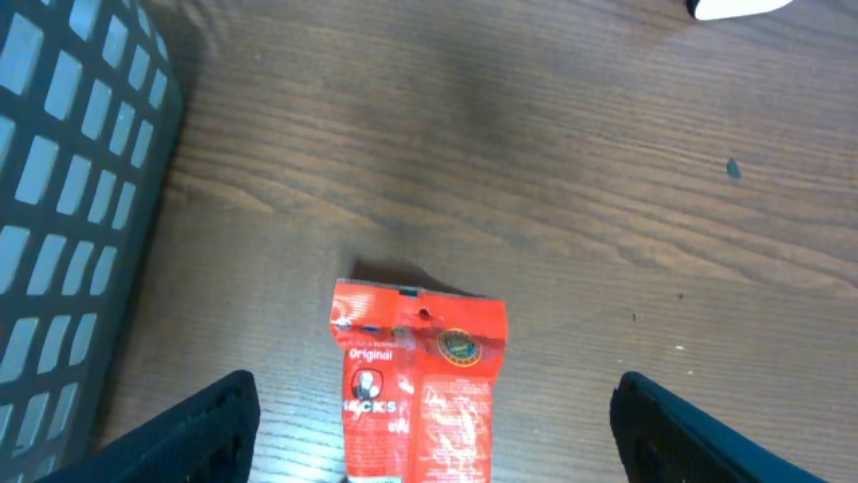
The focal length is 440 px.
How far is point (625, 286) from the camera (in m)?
0.304
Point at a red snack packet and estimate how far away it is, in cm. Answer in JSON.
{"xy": [421, 337], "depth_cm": 25.6}
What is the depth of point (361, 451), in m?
0.235
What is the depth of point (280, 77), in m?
0.310
